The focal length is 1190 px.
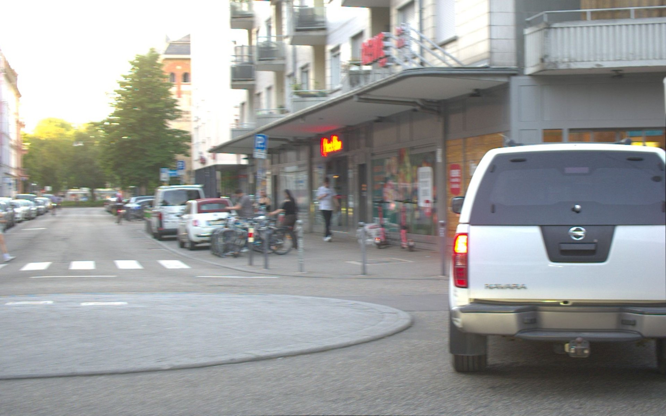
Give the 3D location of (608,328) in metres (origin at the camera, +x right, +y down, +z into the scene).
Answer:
(1.86, 0.83, 7.94)

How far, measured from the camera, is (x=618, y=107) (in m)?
21.9

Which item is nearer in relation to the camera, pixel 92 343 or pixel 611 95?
pixel 92 343

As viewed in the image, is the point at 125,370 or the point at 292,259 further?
the point at 292,259

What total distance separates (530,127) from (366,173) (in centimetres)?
1301

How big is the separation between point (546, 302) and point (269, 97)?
44.7 meters

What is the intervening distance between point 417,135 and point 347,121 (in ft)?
17.2

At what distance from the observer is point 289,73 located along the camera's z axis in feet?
154

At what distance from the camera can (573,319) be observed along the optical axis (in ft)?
26.2

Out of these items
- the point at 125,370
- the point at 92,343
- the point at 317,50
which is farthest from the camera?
the point at 317,50

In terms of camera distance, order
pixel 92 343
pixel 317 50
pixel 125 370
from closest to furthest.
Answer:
pixel 125 370, pixel 92 343, pixel 317 50

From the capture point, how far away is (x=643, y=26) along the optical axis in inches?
828

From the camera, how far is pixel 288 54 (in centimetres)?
4700

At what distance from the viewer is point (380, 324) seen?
12204 millimetres

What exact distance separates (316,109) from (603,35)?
16.6 m

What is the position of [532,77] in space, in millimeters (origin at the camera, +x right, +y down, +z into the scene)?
(3782, -2357, 22282)

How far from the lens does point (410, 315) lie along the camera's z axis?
13025mm

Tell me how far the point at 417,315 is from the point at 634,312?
5.25 meters

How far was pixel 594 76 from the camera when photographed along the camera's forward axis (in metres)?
22.0

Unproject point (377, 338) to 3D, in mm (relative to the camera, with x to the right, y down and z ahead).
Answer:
(440, 1249, 11057)

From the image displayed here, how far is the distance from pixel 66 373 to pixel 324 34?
2853 centimetres

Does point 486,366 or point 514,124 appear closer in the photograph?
point 486,366

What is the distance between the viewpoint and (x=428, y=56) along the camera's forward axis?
79.6 ft
